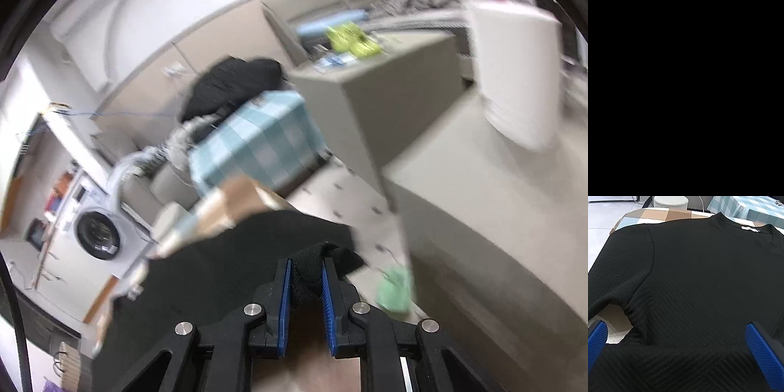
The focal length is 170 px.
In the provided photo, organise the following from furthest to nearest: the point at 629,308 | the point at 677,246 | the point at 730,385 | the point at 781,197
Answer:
the point at 781,197, the point at 677,246, the point at 629,308, the point at 730,385

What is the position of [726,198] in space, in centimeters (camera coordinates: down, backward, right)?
(-75.4, -112.2, 34.2)

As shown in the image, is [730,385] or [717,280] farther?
[717,280]

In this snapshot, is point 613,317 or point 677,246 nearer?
point 613,317

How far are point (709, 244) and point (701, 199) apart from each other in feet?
4.657

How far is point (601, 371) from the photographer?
6.16 inches

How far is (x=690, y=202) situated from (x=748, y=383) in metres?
1.709

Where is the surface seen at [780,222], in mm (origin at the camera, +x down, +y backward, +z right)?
(-480, -946, 689)

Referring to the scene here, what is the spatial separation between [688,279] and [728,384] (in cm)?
17.4

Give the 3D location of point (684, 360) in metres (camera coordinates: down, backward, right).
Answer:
(0.081, -0.185, -0.001)

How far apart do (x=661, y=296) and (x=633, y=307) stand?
0.145 ft

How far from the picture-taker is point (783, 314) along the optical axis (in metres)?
0.254

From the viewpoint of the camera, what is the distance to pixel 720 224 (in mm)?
425

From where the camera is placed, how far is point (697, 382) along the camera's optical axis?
0.562ft

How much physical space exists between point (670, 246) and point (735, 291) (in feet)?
0.514

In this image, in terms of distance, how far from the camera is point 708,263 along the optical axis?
0.308 metres

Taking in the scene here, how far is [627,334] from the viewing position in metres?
0.205

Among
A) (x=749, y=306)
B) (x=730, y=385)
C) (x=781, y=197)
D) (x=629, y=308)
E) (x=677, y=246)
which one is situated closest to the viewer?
(x=730, y=385)

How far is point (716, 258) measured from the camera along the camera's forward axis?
32.4cm

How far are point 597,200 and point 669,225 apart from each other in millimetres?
1927

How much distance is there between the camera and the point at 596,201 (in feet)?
5.303

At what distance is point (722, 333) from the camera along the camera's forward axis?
217 millimetres
